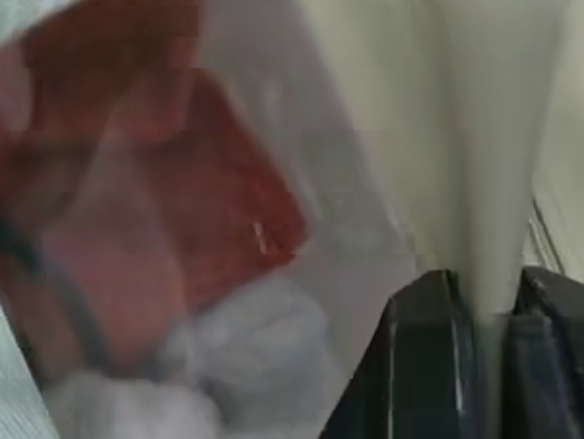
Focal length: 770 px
How far into the scene is the surface at 522,193, counting from the camera? Use centimetres. A rough figure will do. Don't use digits. Eight centimetres
Quick one: depth of the surface at 499,222? Use centimetres. A rough figure will do. Don't use digits. Eight centimetres
Length of the straight line joining the surface at 433,311 and the surface at 546,298? Use centimetres. A rough figure will do. Don't use digits. One centimetre
Estimate depth: the surface at 423,269. Use centimetres. A rough figure will do. Don't use digits. Nine centimetres
Camera-to-surface at 546,298 range? Use centimetres. A rough figure will do. Don't use digits. Seven centimetres
